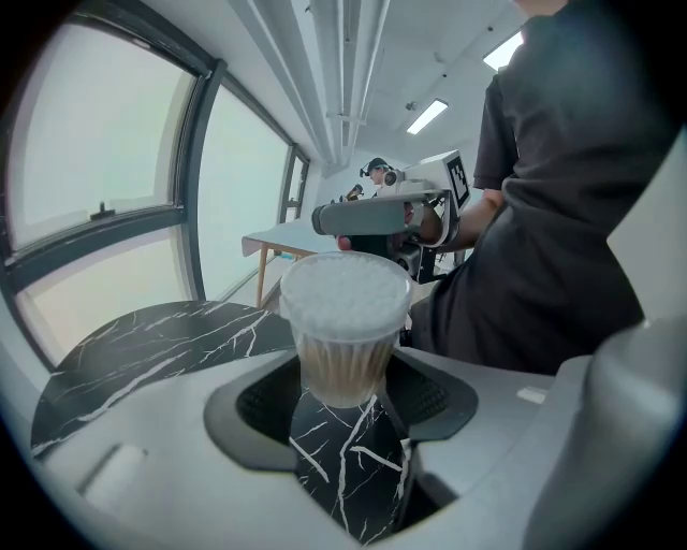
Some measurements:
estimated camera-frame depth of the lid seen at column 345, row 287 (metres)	0.08
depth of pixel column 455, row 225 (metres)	0.14
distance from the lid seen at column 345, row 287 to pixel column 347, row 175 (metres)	4.01
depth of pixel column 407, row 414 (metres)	0.08
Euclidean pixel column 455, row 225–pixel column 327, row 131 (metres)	2.48
